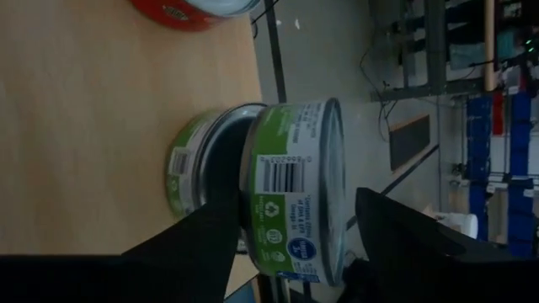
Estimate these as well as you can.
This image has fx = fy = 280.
green-labelled tin position in the image: (x=290, y=189)
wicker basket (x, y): not visible
